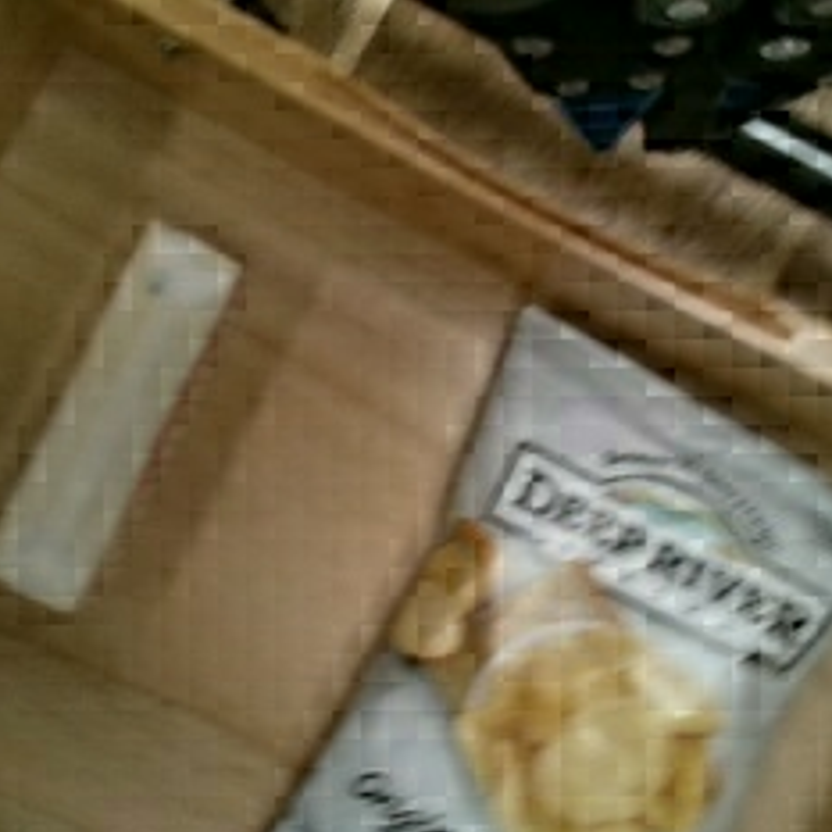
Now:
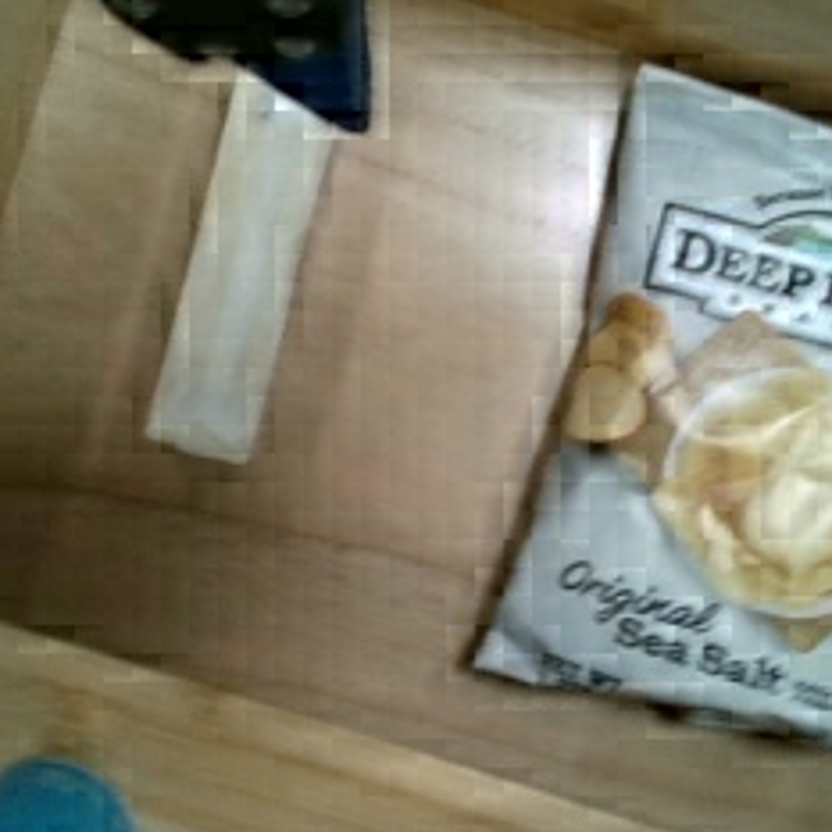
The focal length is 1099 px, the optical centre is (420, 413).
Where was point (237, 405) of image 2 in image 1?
[73, 553]
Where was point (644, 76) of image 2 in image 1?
[527, 317]
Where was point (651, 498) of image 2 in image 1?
[453, 723]
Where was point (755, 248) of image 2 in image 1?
[595, 501]
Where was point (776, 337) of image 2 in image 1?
[597, 591]
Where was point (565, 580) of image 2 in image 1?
[358, 788]
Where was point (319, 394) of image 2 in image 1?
[170, 551]
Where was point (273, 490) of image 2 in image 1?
[106, 635]
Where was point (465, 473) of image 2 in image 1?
[295, 654]
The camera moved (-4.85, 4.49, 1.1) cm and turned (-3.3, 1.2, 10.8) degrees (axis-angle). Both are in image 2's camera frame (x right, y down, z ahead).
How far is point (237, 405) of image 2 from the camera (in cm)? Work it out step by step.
Same point in image 1: (73, 553)
Lens distortion: small
Without the rotation = (73, 553) rotated by (3.3, -1.2, -10.8) degrees = (77, 555)
Shift in x = 77 − 237 = -160 px
Pixels from centre = 77 − 420 = -343 px
Depth = (focal length × move right − pixels from centre × move ahead) / shift = (1099 × (-4.85) − (-343) × 1.1) / (-160) = (-5330.15 − (-377.3)) / (-160) = -4952.85 / (-160) = 31.0 cm
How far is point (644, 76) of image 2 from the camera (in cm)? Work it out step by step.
Same point in image 1: (527, 317)
Lens distortion: small
Without the rotation = (527, 317) rotated by (3.3, -1.2, -10.8) degrees = (479, 237)
Shift in x = 479 − 644 = -165 px
Pixels from centre = 479 − 420 = 59 px
Depth = (focal length × move right − pixels from centre × move ahead) / shift = (1099 × (-4.85) − 59 × 1.1) / (-165) = (-5330.15 − 64.9) / (-165) = -5395.05 / (-165) = 32.7 cm
